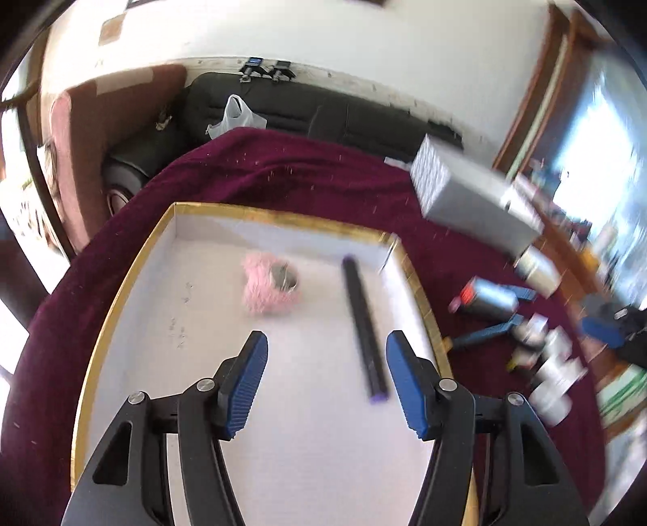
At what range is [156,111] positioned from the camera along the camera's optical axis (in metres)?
0.810

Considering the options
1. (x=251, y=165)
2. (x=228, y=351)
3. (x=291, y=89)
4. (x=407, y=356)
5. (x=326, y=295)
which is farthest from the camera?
(x=291, y=89)

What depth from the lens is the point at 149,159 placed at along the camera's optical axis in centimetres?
80.0

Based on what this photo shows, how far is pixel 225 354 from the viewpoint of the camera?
158 mm

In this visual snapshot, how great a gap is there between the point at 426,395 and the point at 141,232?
27.3cm

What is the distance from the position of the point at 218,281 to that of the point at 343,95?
4.533ft

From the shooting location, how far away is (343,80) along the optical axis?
1.172 m

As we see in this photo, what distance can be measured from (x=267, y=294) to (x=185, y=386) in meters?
0.089

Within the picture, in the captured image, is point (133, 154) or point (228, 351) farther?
point (133, 154)

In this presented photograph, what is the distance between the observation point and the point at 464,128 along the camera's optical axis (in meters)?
1.258

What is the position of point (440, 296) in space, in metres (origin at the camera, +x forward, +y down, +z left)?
(0.273, 0.024, -0.140)

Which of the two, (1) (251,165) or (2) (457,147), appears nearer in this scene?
(1) (251,165)

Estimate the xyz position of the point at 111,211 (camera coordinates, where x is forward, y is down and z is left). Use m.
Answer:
(0.878, -0.325, 1.046)

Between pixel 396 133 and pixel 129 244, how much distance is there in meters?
1.405

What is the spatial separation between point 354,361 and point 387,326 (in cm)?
5.1

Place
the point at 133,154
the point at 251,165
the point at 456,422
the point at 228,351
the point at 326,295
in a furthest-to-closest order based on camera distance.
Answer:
1. the point at 133,154
2. the point at 251,165
3. the point at 326,295
4. the point at 228,351
5. the point at 456,422

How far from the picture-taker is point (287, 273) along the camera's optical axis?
0.636 feet

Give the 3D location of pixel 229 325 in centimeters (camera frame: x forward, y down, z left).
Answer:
(17.4, 3.6, 6.9)

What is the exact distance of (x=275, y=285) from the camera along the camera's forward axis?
0.611 feet

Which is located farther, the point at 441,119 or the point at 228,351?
the point at 441,119

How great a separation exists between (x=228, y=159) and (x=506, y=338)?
0.495 meters

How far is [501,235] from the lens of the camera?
0.417m

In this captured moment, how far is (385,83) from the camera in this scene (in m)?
1.159
